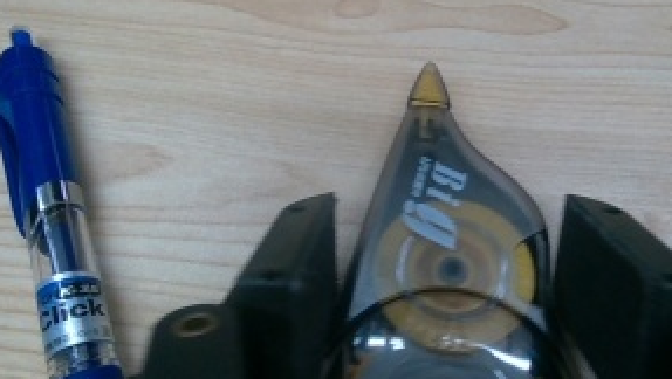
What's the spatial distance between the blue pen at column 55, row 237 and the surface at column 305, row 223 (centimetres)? 6.0 centimetres.
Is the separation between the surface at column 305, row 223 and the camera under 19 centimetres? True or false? True.
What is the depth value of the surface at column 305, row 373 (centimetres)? 7.3 centimetres.
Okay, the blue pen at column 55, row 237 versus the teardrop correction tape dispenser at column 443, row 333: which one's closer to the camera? The teardrop correction tape dispenser.
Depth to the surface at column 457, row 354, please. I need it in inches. 2.9 inches.
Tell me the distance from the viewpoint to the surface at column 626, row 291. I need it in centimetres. 6.7 centimetres.
